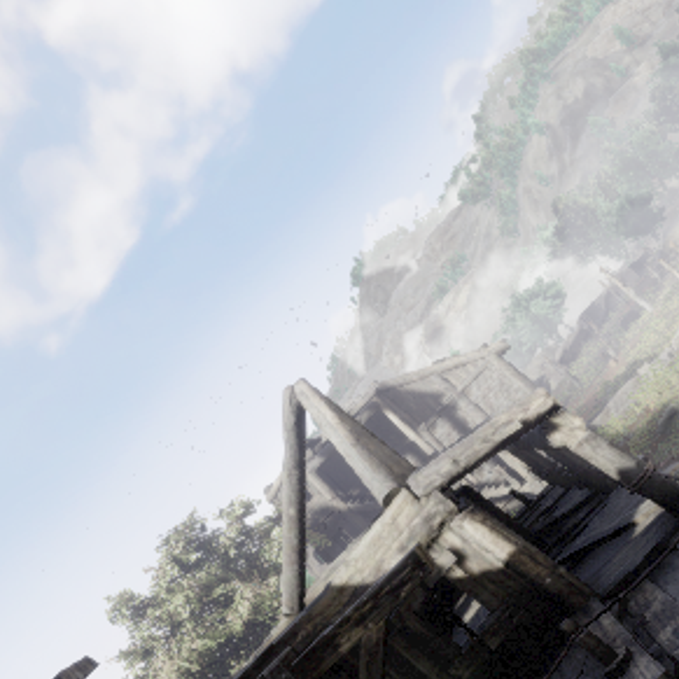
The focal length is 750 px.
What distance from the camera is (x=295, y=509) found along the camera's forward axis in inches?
556

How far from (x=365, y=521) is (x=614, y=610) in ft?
78.8

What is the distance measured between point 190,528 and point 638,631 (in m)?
22.8

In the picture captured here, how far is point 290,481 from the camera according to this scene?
47.4 ft

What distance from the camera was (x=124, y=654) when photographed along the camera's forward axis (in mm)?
27116

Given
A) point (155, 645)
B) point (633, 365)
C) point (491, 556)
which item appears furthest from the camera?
point (633, 365)

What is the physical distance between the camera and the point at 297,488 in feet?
47.2

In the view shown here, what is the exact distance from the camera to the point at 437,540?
1073cm

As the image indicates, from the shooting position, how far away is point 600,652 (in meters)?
8.17

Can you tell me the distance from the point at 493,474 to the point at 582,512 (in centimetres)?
1924

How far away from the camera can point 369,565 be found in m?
10.8

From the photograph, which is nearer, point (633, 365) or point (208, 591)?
point (208, 591)

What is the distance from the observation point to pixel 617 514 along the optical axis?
1315 centimetres

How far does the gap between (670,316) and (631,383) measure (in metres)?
13.5

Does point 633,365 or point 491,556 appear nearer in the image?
point 491,556

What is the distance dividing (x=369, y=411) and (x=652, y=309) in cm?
2619

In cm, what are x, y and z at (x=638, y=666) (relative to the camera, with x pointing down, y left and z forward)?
(361, -328, 783)

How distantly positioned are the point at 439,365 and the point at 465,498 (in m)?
20.6

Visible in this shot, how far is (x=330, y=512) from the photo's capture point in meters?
33.3

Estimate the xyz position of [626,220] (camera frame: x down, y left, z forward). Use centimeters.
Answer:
(-1185, -3022, 8089)

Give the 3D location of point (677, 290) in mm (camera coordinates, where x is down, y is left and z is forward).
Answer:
(-2986, -23409, 52604)

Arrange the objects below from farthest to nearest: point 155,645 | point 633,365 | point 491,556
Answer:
point 633,365 > point 155,645 > point 491,556
